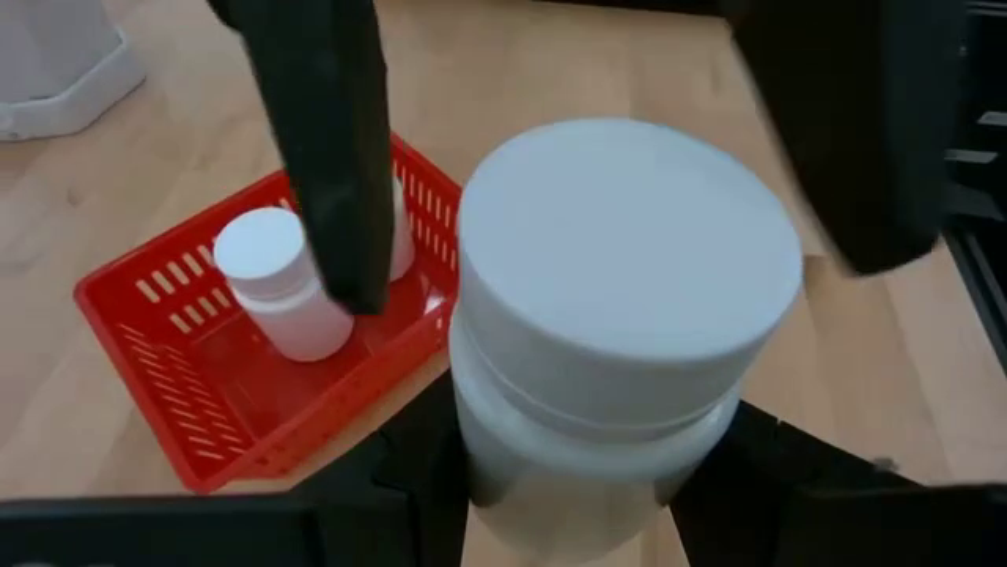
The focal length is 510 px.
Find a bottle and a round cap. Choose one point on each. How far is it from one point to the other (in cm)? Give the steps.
Bottle: pixel (263, 260), depth ≈ 19.3 cm
Round cap: pixel (627, 237), depth ≈ 4.9 cm
Difference across the image ≈ 10.5 cm
Depth difference = 19.3 - 4.9 = 14.4 cm
Straight-line distance = √(difference across the image² + depth difference²) = √(10.5² + 14.4²) = 17.8 cm
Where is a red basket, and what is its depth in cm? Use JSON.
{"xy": [243, 408], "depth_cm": 23.3}
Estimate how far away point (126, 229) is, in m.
0.291
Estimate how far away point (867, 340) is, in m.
0.262
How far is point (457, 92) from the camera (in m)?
0.364
